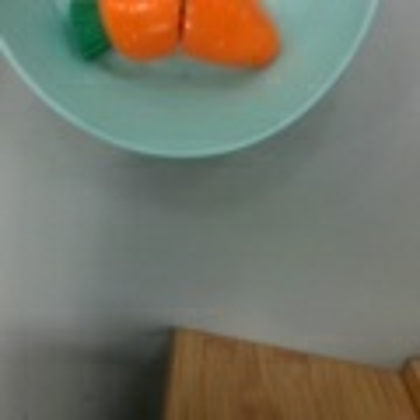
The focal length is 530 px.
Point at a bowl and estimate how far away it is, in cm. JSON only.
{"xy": [176, 106], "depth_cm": 21.6}
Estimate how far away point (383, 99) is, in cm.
23.6
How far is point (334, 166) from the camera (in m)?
0.251
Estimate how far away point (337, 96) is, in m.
0.235
